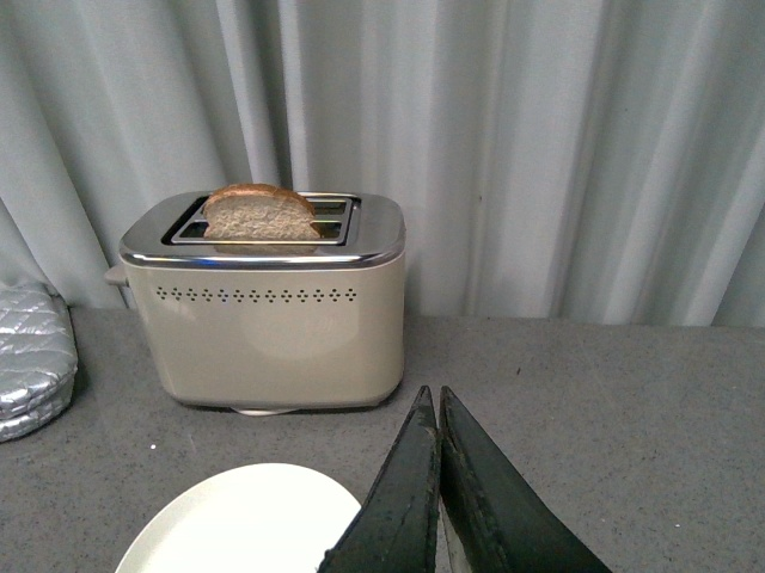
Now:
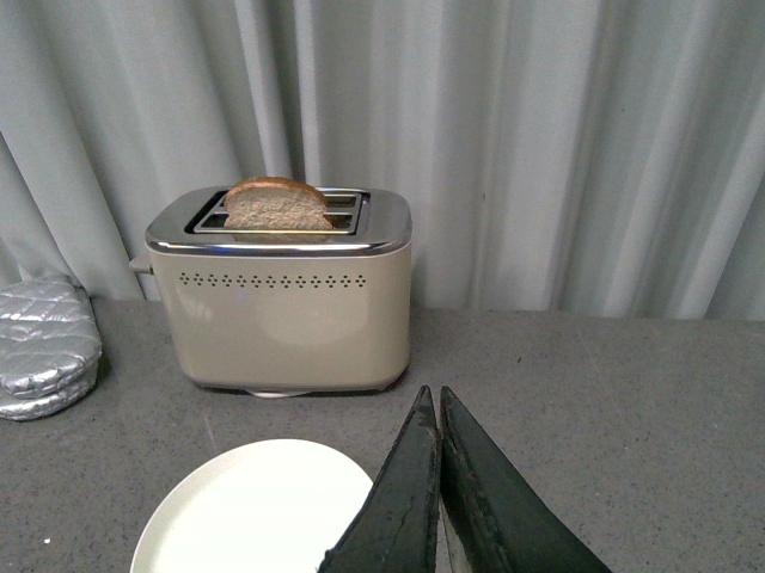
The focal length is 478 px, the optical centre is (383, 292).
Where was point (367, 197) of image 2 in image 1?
[358, 203]
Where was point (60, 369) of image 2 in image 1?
[30, 388]
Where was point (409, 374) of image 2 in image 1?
[403, 388]
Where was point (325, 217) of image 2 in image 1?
[313, 226]
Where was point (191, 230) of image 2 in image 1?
[169, 241]
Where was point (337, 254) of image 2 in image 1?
[326, 267]
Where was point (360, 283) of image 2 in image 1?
[350, 297]
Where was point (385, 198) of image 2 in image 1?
[377, 205]
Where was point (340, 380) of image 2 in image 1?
[330, 397]
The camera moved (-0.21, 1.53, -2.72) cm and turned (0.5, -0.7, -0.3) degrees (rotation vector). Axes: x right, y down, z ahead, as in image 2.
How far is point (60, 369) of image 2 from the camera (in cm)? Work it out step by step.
Same point in image 1: (30, 388)
Lens distortion: small
Without the rotation = (30, 388) rotated by (-0.5, 0.7, 0.3) degrees = (38, 390)
Parallax in x = 38 - 60 = -22 px
Pixels from centre = 38 - 383 = -345 px
Depth = (focal length * move right - pixels from centre * move ahead) / parallax = (478 * (-0.21) - (-345) * (-2.72)) / (-22) = (-100.38 - 938.4) / (-22) = -1038.78 / (-22) = 47.2 cm
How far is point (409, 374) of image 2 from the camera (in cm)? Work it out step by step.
Same point in image 1: (403, 388)
Lens distortion: small
Without the rotation = (403, 388) rotated by (-0.5, 0.7, 0.3) degrees = (408, 393)
Parallax in y = 393 - 374 = 19 px
Pixels from centre = 393 - 292 = 101 px
Depth = (focal length * move down - pixels from centre * move ahead) / parallax = (478 * 1.53 - 101 * (-2.72)) / 19 = (731.34 - (-274.72)) / 19 = 1006.06 / 19 = 53.0 cm
